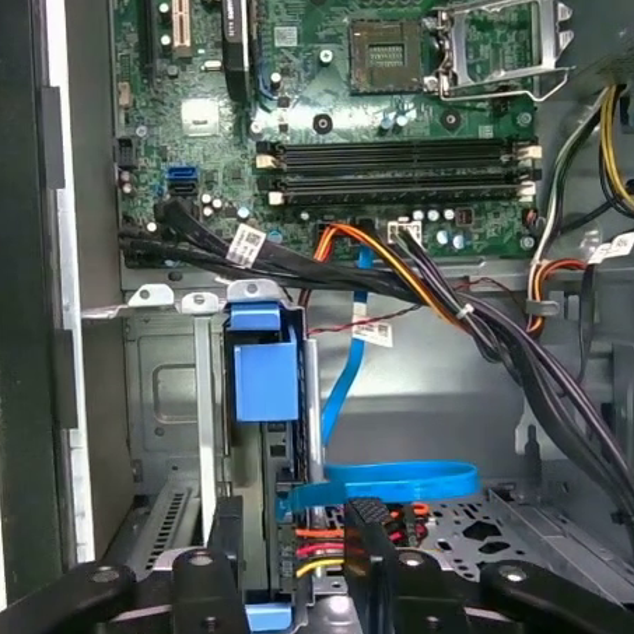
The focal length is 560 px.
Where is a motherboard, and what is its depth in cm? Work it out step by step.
Location: (282, 105)
Edges: (116, 111), (533, 111)
Apparent size = 533 - 116 = 417 px
Actual size ≈ 24.5 cm
Depth = focal length * actual size / apparent size = 560 * 24.5 / 417 = 32.9 cm
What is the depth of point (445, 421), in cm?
35.1
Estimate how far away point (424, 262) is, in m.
0.282
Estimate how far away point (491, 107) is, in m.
0.325
